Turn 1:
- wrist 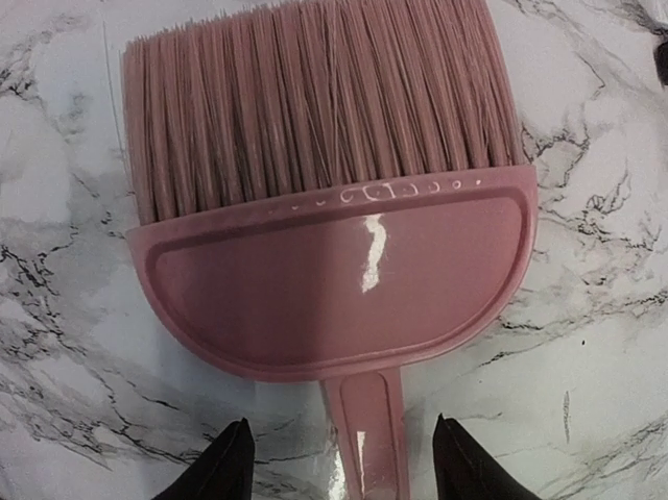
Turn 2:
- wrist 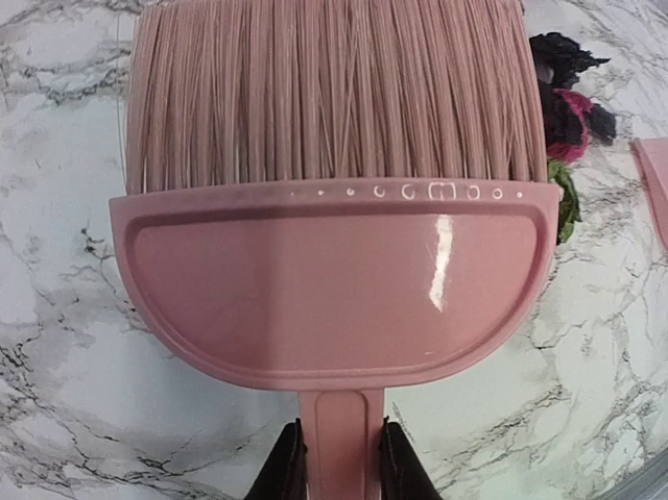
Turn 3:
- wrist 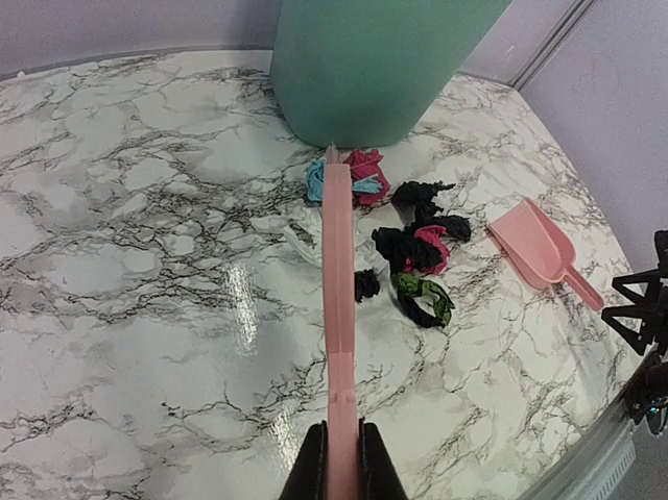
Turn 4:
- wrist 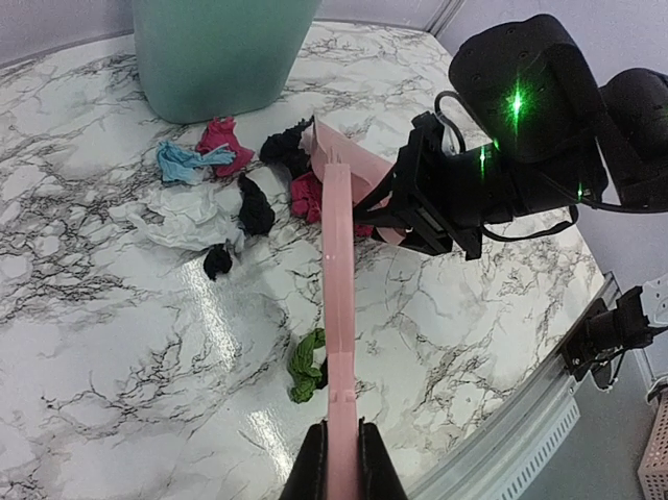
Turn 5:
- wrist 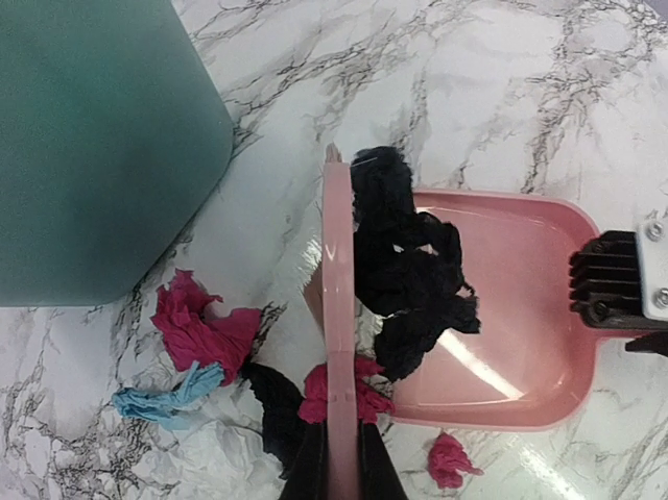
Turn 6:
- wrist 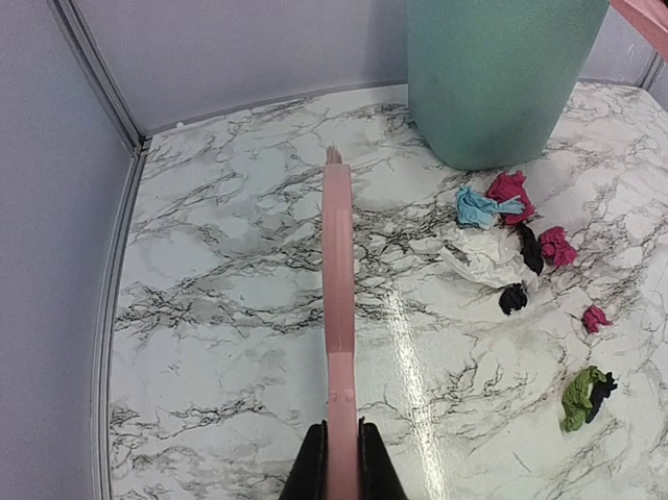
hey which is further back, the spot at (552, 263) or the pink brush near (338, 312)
The spot at (552, 263) is the more distant one.

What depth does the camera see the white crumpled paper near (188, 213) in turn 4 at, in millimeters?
Somewhere near 318mm.

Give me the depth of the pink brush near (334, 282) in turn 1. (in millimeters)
Close to 98mm.

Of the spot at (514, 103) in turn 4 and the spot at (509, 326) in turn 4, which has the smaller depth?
That's the spot at (514, 103) in turn 4.

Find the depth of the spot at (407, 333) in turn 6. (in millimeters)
Looks like 337mm.

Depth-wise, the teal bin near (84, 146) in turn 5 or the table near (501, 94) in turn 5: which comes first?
The teal bin.

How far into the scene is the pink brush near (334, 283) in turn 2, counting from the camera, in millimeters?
Roughly 80mm from the viewpoint.

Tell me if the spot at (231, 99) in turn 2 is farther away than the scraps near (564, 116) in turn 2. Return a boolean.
false

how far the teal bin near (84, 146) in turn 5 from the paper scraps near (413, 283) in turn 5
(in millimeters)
Approximately 161mm.

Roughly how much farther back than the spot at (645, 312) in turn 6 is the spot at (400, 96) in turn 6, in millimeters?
225mm.

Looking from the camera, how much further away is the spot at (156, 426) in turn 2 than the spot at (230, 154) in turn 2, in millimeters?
66mm farther.

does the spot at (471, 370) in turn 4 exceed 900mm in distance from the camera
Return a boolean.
false

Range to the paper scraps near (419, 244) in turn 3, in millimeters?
It's roughly 353mm from the lens.

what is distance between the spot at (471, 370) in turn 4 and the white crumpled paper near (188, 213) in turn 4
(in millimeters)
Roughly 352mm in a straight line.

